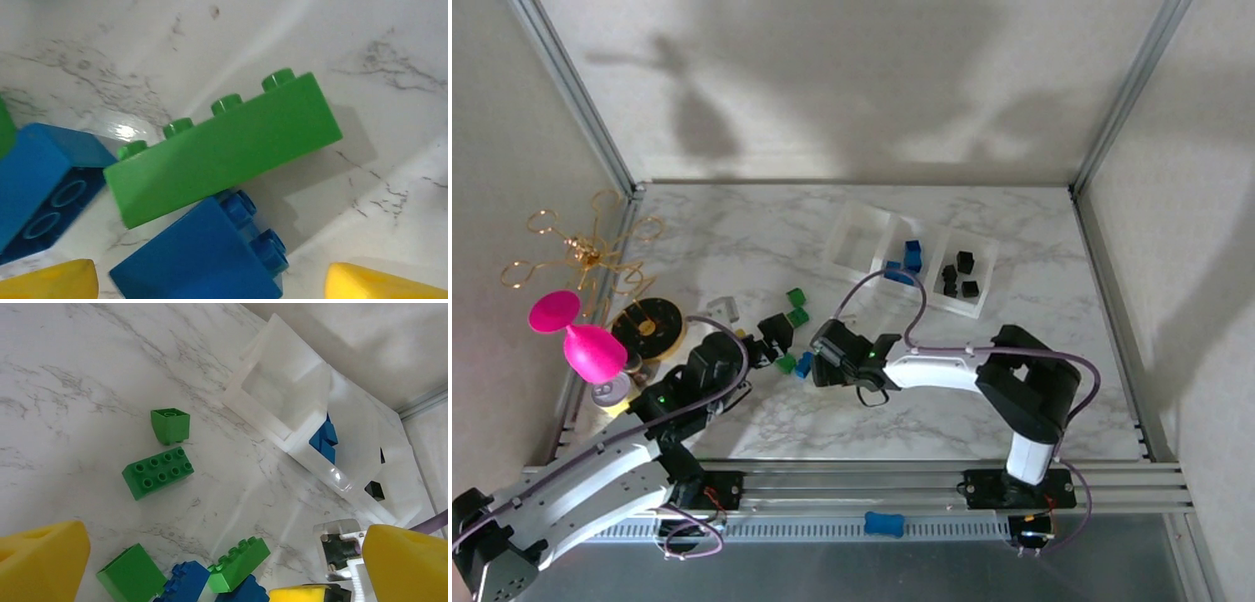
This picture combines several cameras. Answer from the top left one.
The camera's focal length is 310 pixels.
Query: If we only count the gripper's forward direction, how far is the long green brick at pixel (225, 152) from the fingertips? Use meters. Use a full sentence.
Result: The forward distance from the fingertips along the approach axis to the long green brick at pixel (225, 152) is 0.006m.
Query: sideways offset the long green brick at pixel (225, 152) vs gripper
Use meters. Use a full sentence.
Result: Seen from the wrist camera, the long green brick at pixel (225, 152) is offset from the fingertips by 0.004m right.
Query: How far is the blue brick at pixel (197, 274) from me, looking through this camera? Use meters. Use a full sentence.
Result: The blue brick at pixel (197, 274) has a depth from the camera of 0.083m.
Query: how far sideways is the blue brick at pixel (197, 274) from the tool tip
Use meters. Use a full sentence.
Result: With respect to the gripper tips, the lateral displacement of the blue brick at pixel (197, 274) is 0.004m left.
